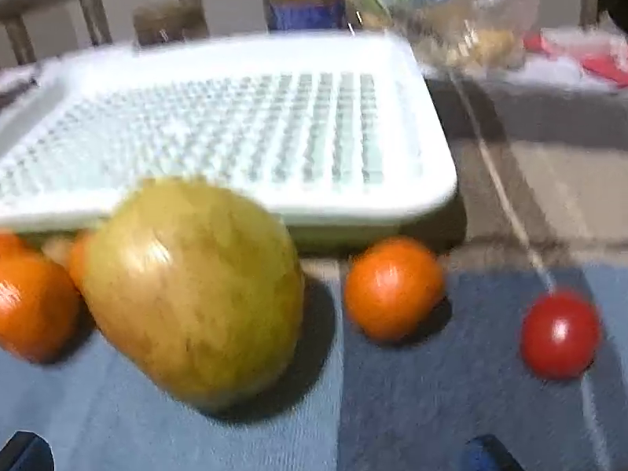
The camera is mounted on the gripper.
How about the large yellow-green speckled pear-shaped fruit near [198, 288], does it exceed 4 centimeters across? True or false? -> true
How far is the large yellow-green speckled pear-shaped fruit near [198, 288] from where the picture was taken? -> 12.9 centimeters
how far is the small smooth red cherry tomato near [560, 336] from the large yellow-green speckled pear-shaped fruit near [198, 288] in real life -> 11.9 centimeters
